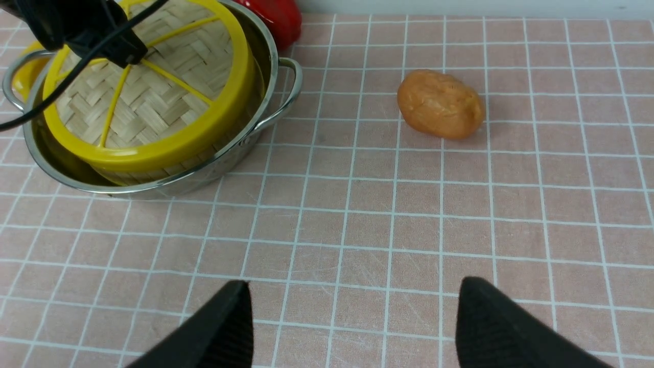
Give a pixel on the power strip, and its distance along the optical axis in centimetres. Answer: Can't see any power strip.
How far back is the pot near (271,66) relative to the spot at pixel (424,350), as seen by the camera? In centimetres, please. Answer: 9.1
